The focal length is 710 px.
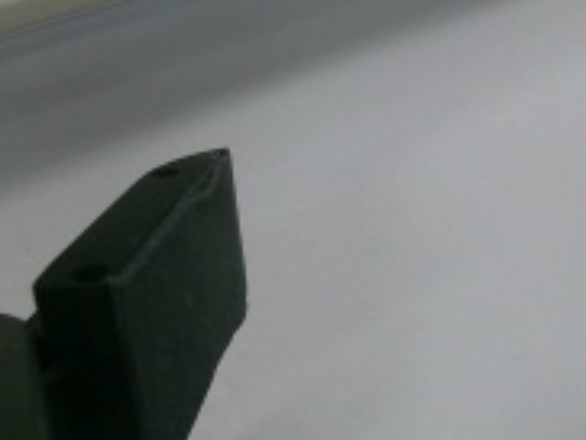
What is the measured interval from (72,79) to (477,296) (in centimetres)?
12.9

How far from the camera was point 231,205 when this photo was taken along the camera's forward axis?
0.11 metres

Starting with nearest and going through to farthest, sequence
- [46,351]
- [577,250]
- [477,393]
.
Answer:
[46,351]
[477,393]
[577,250]

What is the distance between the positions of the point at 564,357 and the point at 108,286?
0.15m

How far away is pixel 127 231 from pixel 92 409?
0.02m

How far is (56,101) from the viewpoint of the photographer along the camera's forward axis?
0.673ft

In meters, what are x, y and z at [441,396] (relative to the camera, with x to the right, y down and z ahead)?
(0.039, 0.046, 0.181)

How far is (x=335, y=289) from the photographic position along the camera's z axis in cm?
19.1

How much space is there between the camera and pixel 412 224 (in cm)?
20.4

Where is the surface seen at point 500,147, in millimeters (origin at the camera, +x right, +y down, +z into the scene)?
(68, -24, 223)

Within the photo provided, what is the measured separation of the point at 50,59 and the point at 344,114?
8.4 centimetres

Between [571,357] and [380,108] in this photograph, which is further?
[380,108]

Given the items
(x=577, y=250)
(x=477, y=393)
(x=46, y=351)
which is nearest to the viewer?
(x=46, y=351)

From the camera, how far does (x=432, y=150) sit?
8.58 inches

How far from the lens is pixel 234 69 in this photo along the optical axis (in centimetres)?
22.0

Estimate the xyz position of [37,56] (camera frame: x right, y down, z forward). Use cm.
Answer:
(-6.9, -4.5, 21.1)

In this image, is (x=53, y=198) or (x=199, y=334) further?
(x=53, y=198)

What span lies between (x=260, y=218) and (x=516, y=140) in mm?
91

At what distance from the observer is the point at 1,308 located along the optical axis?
0.580ft

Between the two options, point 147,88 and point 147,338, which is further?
point 147,88

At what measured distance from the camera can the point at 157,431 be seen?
0.270ft

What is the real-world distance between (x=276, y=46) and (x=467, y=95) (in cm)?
6.4

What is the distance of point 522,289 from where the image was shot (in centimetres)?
19.9
